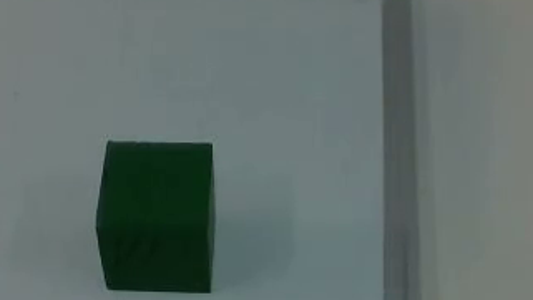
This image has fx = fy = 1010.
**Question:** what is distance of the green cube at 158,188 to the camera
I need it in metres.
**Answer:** ~0.440 metres

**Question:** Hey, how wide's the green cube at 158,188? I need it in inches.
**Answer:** ~2.0 inches

